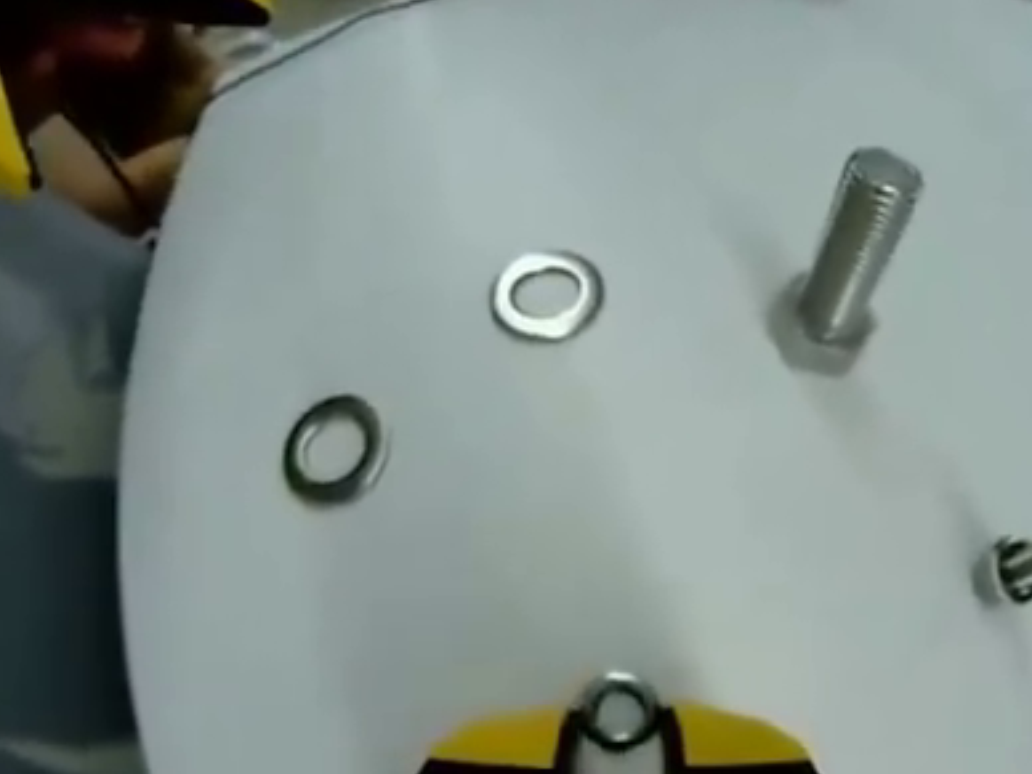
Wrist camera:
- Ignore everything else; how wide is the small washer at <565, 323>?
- Roughly 1.4 inches.
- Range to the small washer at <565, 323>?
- Roughly 6.7 inches.
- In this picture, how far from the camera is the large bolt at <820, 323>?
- Roughly 5.8 inches.
